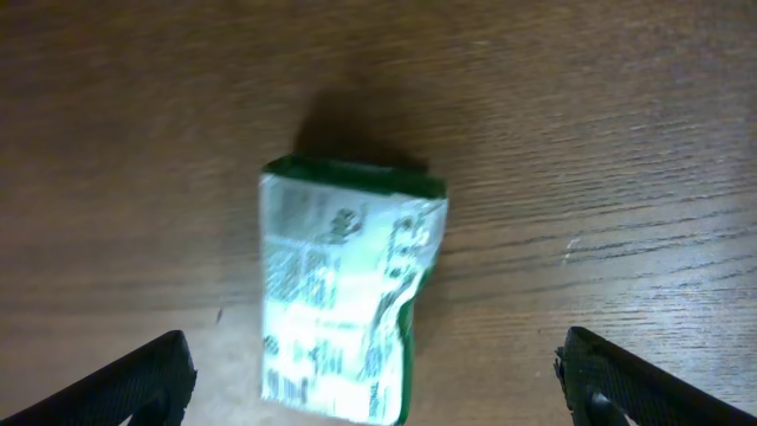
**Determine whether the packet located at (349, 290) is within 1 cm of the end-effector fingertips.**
Nope.

